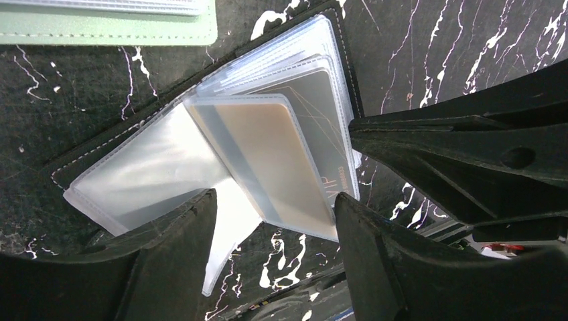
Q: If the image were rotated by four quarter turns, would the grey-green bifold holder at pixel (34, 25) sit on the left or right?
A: left
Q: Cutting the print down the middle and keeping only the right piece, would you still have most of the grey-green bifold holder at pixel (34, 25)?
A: no
